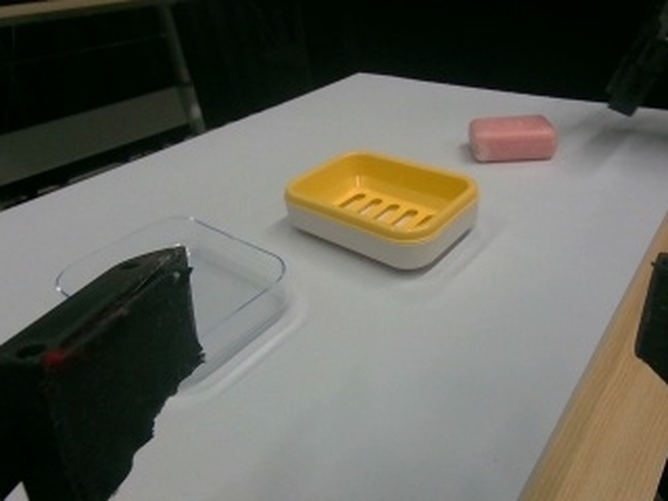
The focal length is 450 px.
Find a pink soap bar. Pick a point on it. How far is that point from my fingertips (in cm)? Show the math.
Where the fingertips would meet: at (412, 280), depth ≈ 11.4 cm
Pink soap bar: at (508, 138), depth ≈ 42.4 cm
Ahead = object depth - fingertip depth = 42.4 - 11.4 = 31.0 cm
Right of the fingertips ≈ 11.6 cm
Down from the fingertips ≈ -11.3 cm
Distance = sqrt(ahead^2 + right^2 + down^2) = sqrt(31.0^2 + 11.6^2 + (-11.3)^2) = 35.0 cm
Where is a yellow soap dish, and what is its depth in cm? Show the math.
Location: (380, 203)
Edge pixels: (288, 185), (467, 230)
Apparent size = sqrt((467 - 288)^2 + (230 - 185)^2) = 185 px
Real size ≈ 13.8 cm
Depth = focal length * real size / apparent size = 450 * 13.8 / 185 = 33.6 cm
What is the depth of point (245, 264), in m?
0.318
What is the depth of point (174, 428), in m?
0.220
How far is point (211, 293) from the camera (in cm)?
30.4
